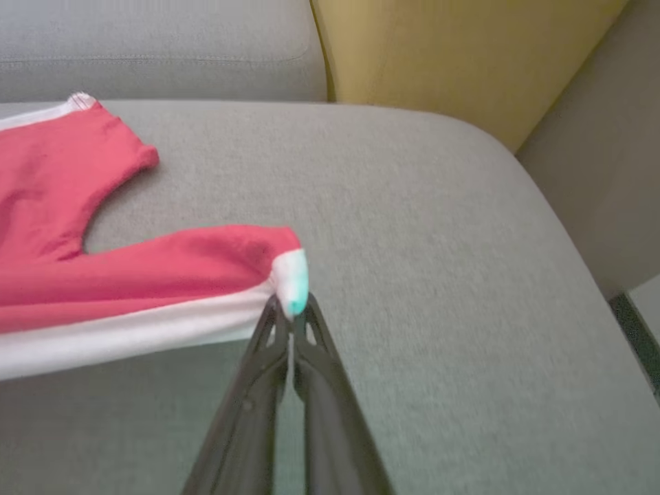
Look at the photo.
The depth of point (489, 388) is 22.0cm.
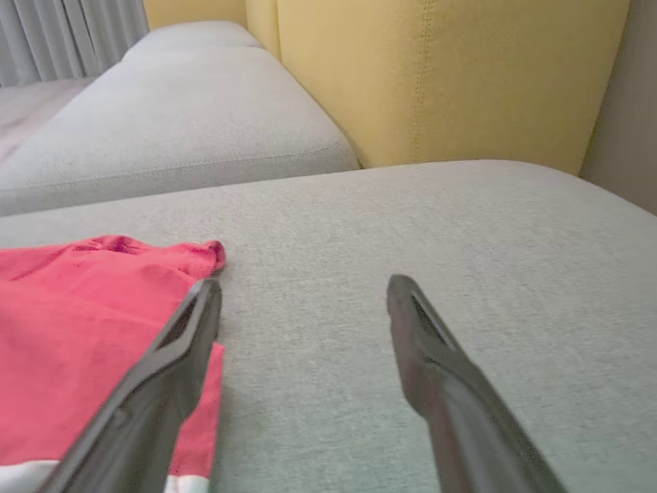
The depth of point (358, 352) is 22.1cm.
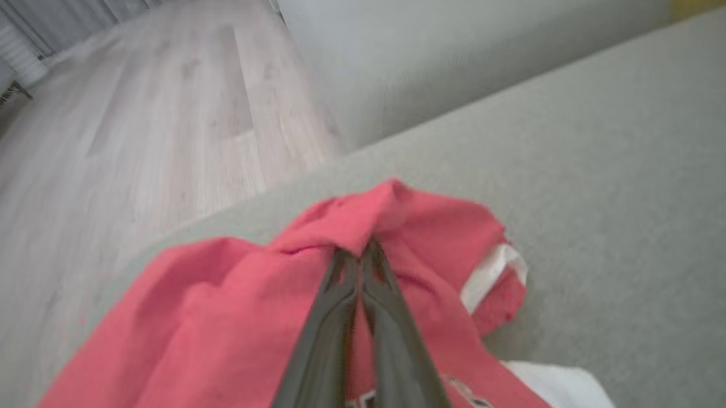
The depth of point (111, 340) is 11.1cm.
